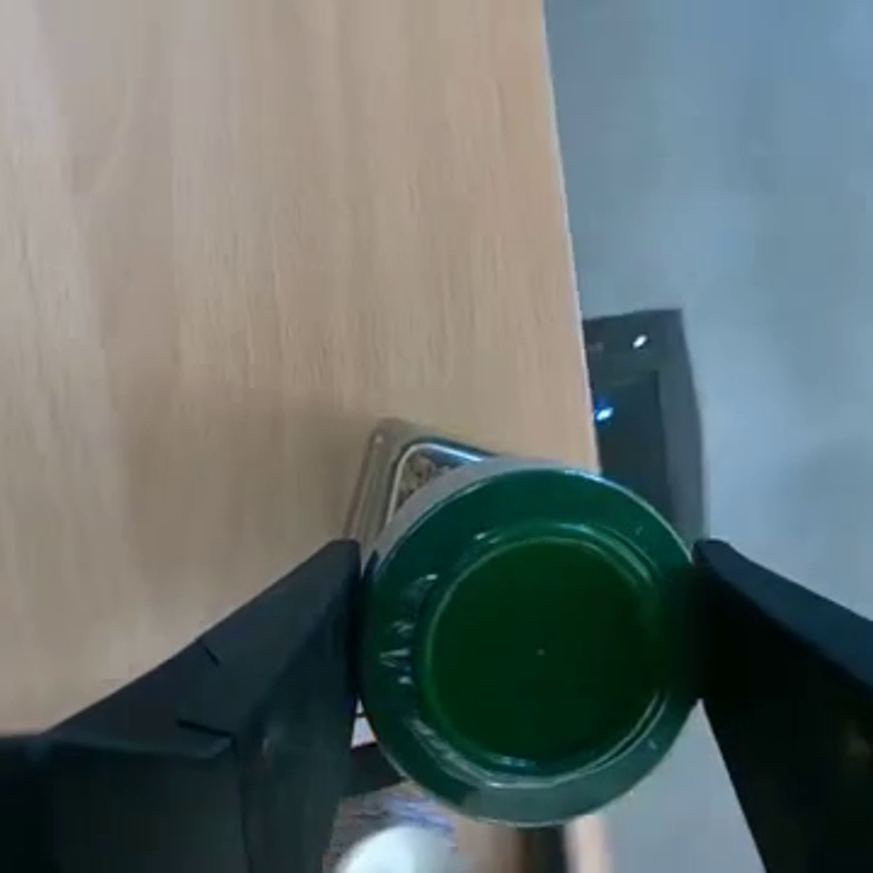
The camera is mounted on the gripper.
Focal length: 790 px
object width the green-topped spice jar: 40 mm
the green-topped spice jar camera distance: 94 mm
